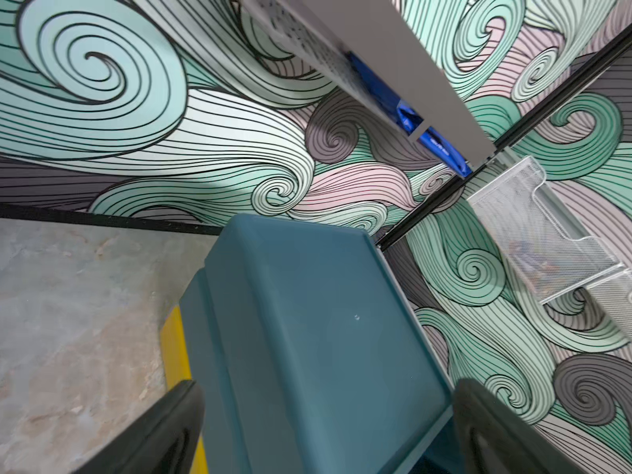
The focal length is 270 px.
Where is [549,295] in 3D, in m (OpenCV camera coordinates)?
(0.491, 0.114, 0.531)

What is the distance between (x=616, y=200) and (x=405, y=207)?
0.455 metres

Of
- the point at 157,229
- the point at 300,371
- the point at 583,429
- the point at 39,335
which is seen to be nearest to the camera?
the point at 300,371

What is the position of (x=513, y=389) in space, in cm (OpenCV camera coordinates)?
(50.5, 36.4, 64.8)

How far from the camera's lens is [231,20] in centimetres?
30.4

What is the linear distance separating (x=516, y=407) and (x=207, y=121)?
0.902 metres

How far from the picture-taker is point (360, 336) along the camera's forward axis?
23.2 cm

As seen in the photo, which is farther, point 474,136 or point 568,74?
point 568,74

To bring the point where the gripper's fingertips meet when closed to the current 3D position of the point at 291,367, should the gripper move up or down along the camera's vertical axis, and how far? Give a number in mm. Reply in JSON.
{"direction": "down", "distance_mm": 31}

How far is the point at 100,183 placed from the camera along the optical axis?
0.385 meters

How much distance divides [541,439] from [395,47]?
237 mm

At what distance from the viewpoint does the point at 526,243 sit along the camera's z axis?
57.6cm

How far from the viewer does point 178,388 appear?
0.088m

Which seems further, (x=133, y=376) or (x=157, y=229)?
(x=157, y=229)

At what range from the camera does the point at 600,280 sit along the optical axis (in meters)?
0.488

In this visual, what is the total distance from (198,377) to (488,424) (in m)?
0.260

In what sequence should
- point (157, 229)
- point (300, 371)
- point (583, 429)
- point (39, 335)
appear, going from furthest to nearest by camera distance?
point (583, 429) → point (157, 229) → point (39, 335) → point (300, 371)

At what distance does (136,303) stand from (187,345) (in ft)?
0.437

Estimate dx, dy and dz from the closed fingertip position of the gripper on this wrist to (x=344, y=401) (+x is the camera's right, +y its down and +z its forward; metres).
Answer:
(0.016, 0.058, 0.091)

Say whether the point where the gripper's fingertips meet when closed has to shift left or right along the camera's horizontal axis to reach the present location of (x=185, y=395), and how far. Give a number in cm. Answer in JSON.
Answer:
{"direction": "left", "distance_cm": 4.6}

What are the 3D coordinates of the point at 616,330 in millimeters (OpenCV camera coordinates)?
(646, 187, 534)

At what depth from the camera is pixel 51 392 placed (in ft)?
0.891

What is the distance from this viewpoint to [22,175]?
34.2 cm

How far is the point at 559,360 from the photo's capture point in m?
0.589

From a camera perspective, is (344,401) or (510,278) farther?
(510,278)

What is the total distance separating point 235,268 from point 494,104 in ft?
2.153

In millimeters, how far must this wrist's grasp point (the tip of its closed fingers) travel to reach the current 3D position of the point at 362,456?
115
